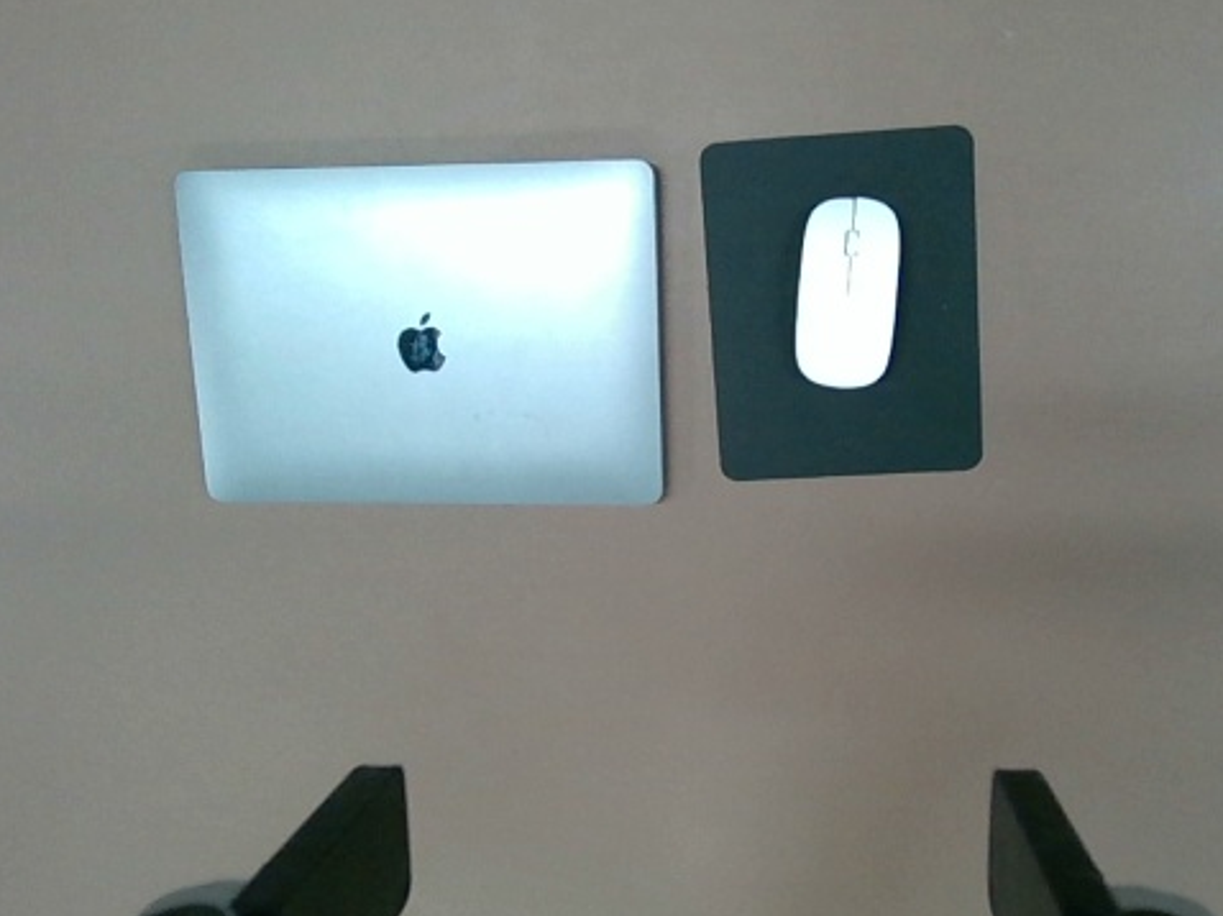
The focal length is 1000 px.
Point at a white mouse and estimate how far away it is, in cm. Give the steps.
Pixel: (850, 236)
Opposite edges: (841, 388), (853, 199)
Apparent size = sqrt((853 - 841)**2 + (388 - 199)**2) = 189 px
Physical size ~ 11.2 cm
Depth = focal length * physical size / apparent size = 1000 * 11.2 / 189 = 59.3 cm
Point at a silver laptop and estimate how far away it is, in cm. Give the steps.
Pixel: (420, 333)
Opposite edges: (194, 343), (657, 330)
Apparent size = sqrt((657 - 194)**2 + (343 - 330)**2) = 463 px
Physical size ~ 30.3 cm
Depth = focal length * physical size / apparent size = 1000 * 30.3 / 463 = 65.4 cm
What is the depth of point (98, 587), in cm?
67.1
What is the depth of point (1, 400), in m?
0.65
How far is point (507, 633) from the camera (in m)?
0.66
